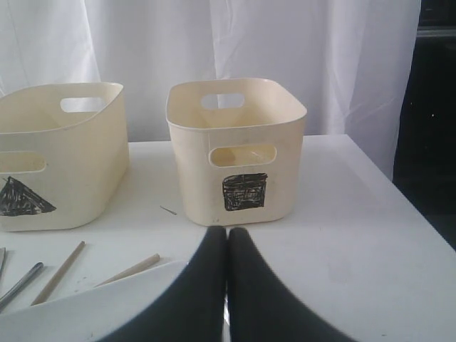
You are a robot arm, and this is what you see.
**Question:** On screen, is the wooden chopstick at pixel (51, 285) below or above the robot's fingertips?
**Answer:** In the frame, the wooden chopstick at pixel (51, 285) is below the robot's fingertips.

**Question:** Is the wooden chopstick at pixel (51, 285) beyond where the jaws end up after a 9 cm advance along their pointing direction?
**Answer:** yes

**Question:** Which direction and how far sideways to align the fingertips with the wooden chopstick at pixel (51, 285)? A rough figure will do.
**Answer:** Something like 18 cm left.

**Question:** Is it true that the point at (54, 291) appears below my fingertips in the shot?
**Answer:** Yes.

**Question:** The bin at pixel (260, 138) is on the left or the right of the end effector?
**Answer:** Going by the photo, right.

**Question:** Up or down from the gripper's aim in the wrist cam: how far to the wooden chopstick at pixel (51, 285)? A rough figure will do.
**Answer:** Approximately 19 cm down.

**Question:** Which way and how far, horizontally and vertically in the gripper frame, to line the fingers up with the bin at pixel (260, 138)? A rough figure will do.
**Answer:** It's 4 cm right and 4 cm down.

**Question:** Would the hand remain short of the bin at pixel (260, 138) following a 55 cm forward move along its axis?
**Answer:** no

